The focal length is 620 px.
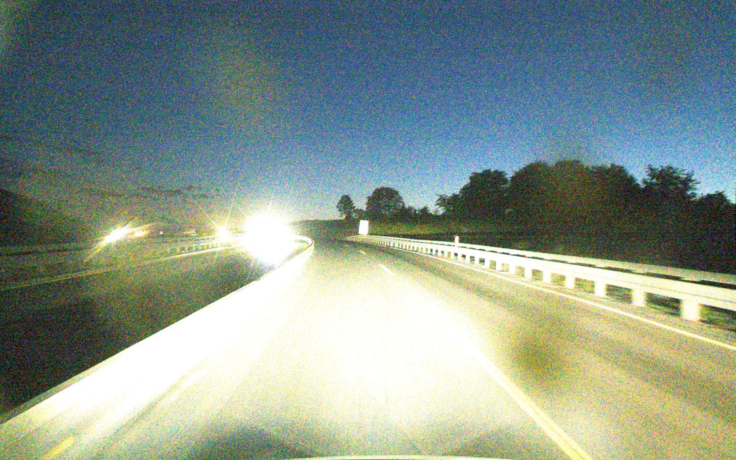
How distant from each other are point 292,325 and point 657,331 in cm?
583

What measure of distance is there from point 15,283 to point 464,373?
13.7 meters

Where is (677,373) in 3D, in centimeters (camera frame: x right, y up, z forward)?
(338, -156, 691)

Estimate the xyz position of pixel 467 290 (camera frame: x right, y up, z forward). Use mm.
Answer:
(2475, -1620, 16368)

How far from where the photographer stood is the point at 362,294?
14.6 meters

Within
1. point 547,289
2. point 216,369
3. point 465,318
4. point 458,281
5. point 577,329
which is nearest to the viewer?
point 216,369

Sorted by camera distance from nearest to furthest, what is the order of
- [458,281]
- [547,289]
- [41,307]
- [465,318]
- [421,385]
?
[421,385], [465,318], [41,307], [547,289], [458,281]

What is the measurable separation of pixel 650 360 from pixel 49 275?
17.1 meters

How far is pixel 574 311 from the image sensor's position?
1229 centimetres

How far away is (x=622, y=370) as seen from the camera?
703cm

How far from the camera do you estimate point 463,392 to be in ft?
19.5

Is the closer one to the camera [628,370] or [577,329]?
[628,370]

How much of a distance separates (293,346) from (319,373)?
1.56 m

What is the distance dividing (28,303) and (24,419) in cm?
1063

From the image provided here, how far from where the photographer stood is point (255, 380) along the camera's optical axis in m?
6.25

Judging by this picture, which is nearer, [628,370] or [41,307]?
[628,370]

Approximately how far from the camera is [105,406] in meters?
4.46

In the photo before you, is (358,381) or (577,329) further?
(577,329)

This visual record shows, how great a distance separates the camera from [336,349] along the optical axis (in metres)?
7.97

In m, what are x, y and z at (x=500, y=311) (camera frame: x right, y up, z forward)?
(2.51, -1.61, 12.22)

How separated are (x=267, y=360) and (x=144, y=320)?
158 inches

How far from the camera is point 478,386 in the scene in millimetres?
6155

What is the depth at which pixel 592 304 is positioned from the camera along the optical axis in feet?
43.8
